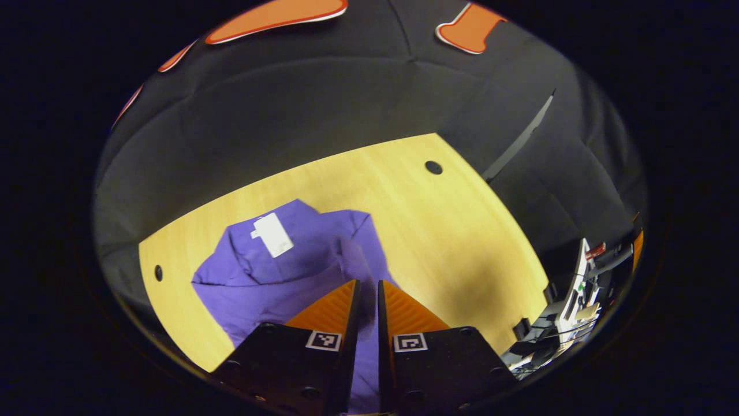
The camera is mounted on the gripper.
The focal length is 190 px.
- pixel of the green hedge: Not in frame.
- pixel of the table: 462,242
- the garment @ 277,271 vs the point at 293,344 depth delta (centimetres): 24.1
